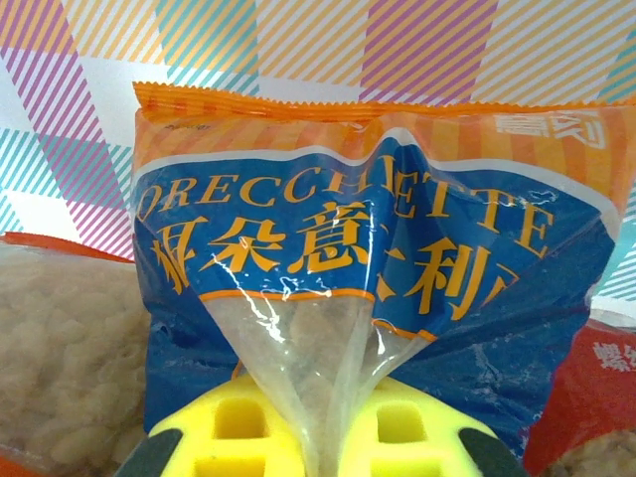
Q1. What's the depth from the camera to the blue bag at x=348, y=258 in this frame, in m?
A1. 0.083 m.

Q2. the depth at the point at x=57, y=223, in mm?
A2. 511 mm.

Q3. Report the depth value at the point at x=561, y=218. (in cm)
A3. 9.6 cm.

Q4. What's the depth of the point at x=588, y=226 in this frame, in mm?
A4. 97 mm.

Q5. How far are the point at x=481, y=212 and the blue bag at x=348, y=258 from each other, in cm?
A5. 3.7 cm.

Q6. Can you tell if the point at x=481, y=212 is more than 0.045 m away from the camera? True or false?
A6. True.

